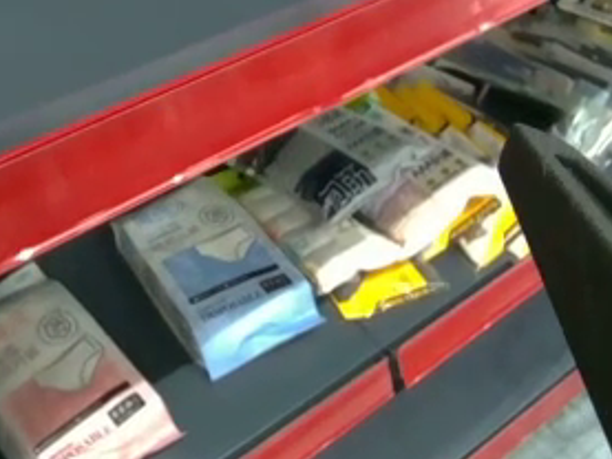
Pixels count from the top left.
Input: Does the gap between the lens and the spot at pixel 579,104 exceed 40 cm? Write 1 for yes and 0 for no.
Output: 1
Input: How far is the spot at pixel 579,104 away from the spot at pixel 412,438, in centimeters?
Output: 49.5 cm
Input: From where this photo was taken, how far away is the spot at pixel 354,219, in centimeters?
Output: 74.8 cm
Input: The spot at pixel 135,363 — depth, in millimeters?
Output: 659 mm
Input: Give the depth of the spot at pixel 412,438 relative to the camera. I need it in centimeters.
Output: 105.8 cm
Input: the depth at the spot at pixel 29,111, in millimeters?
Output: 248 mm
